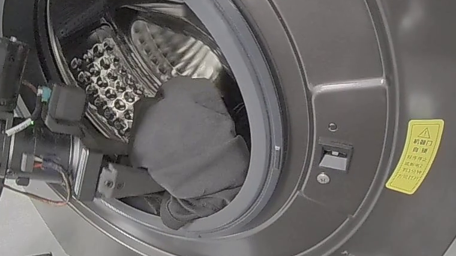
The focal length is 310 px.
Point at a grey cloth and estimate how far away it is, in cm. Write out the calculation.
Location: (185, 141)
Edge pixels: (147, 169), (234, 125)
Apparent size = √((234 - 147)² + (169 - 125)²) = 97 px
Real size ≈ 9.5 cm
Depth = focal length × real size / apparent size = 310 × 9.5 / 97 = 30.4 cm
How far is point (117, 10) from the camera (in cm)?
60.2
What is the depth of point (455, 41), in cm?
11.5
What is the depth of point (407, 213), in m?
0.173
